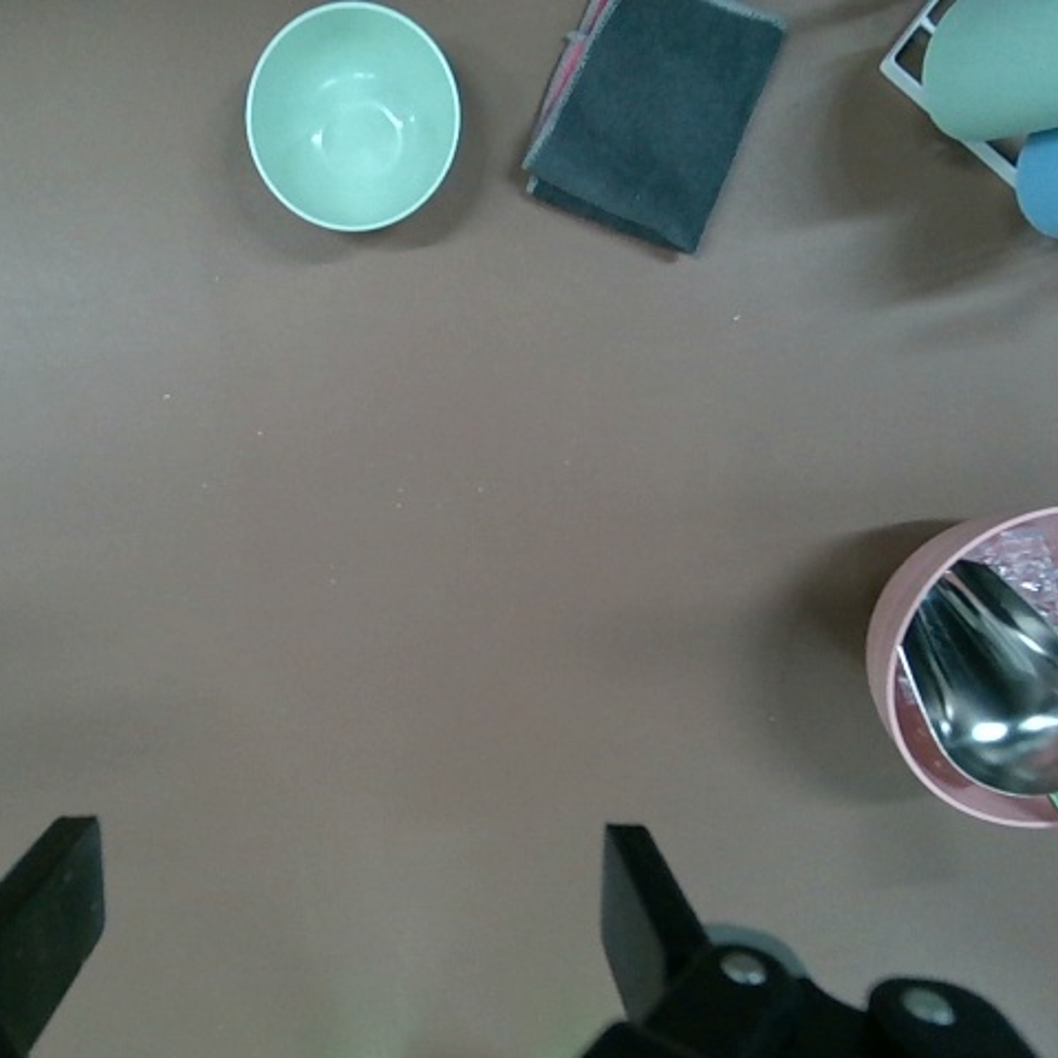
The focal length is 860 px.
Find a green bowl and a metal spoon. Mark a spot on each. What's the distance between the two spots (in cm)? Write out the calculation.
Green bowl: pixel (353, 98), depth ≈ 51.0 cm
Metal spoon: pixel (1019, 710), depth ≈ 51.2 cm
Gap across the image ≈ 54.6 cm
Depth gap = 51.2 - 51.0 = 0.2 cm
Total distance = sqrt(gap across the image^2 + depth gap^2) = sqrt(54.6^2 + 0.2^2) = 54.6 cm
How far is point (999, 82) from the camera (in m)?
0.426
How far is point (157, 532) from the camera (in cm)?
58.4
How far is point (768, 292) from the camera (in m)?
0.540
